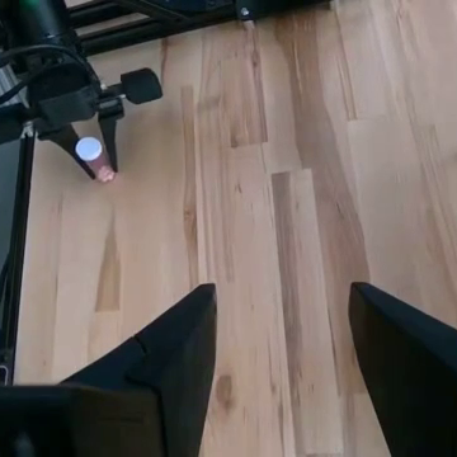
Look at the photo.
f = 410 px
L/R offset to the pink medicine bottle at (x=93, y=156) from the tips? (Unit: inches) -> The arm's lateral step to align the jaws with the pink medicine bottle at (x=93, y=156) is 7 inches left.
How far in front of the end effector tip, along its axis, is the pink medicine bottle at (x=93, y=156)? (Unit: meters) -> Only counting the approach direction, the pink medicine bottle at (x=93, y=156) is forward of the fingertip plane by 0.34 meters.
